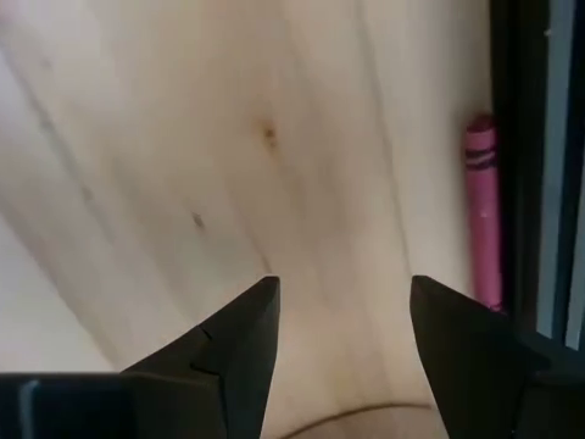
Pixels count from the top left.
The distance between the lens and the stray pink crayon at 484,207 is 0.11 m.
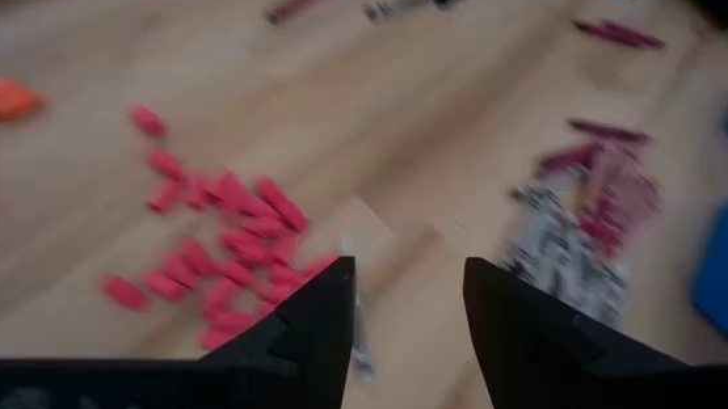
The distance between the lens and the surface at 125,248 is 0.24 m.
